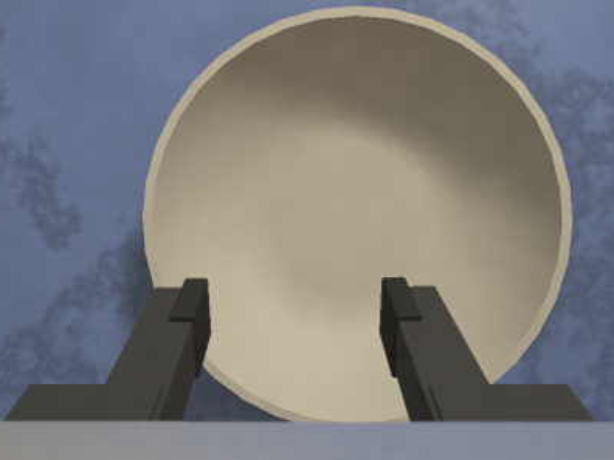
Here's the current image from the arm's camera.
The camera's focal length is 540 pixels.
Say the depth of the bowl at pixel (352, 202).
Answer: The z-distance from the camera to the bowl at pixel (352, 202) is 196 millimeters.
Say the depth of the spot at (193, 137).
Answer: The z-distance from the camera to the spot at (193, 137) is 177 millimeters.
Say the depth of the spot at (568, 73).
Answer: The z-distance from the camera to the spot at (568, 73) is 196 millimeters.
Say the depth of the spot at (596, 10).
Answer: The z-distance from the camera to the spot at (596, 10) is 195 millimeters.
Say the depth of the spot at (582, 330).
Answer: The z-distance from the camera to the spot at (582, 330) is 202 millimeters.
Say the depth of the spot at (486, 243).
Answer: The z-distance from the camera to the spot at (486, 243) is 189 millimeters.
